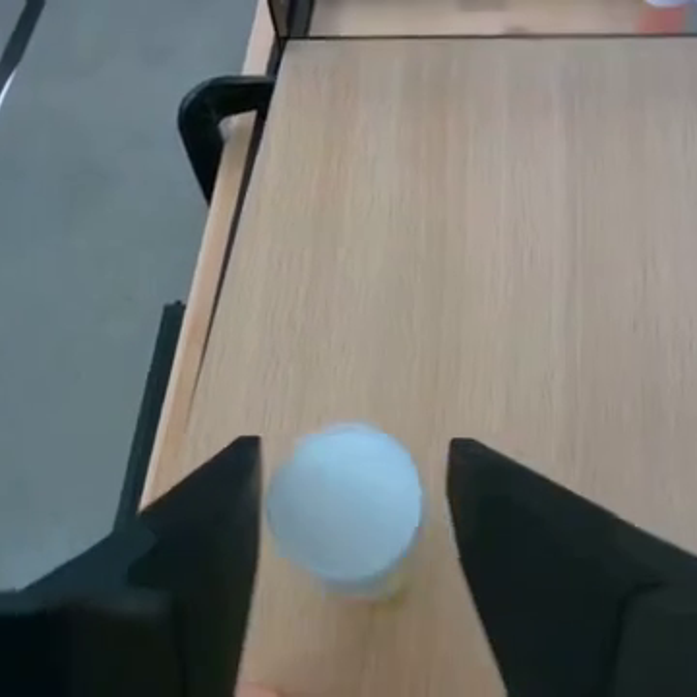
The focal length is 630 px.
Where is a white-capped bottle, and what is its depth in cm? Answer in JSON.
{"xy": [341, 508], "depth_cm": 9.9}
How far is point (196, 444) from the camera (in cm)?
17.7
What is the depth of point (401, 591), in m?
0.152
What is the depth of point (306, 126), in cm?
22.3
